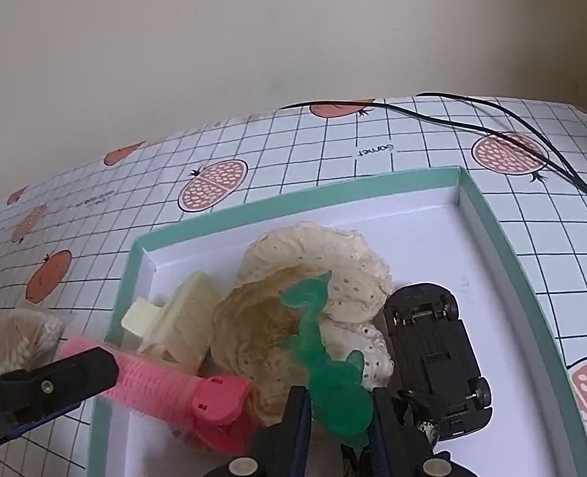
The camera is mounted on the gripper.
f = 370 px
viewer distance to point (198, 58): 42.5 centimeters
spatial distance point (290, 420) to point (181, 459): 11.0 centimeters
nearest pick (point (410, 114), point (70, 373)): point (70, 373)
